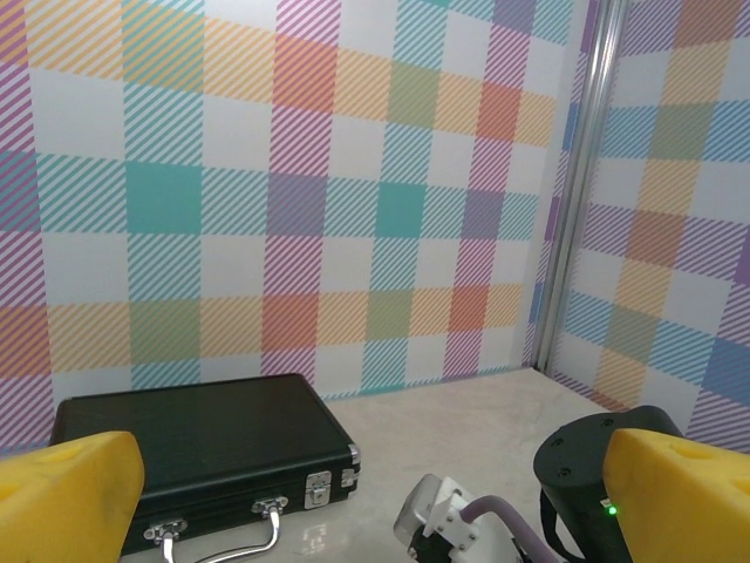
Determine, in the wrist camera frame, whether the TCP must shift up or down to point straight at the glossy metal handle at (272, 513). Answer: Down, as the camera sees it.
How much reach is still needed along the approach axis to get level with the glossy metal handle at (272, 513)? (in millimetres) A rough figure will do. Answer: 232 millimetres in the pointing direction.
The glossy metal handle at (272, 513) sideways from the fingers: how far? (in millimetres) A rough figure will do. Answer: My estimate is 93 millimetres to the left.
fingertips—the black case at (227, 446) distance? (in millimetres) A rough figure will do. Answer: About 432 millimetres straight-line.
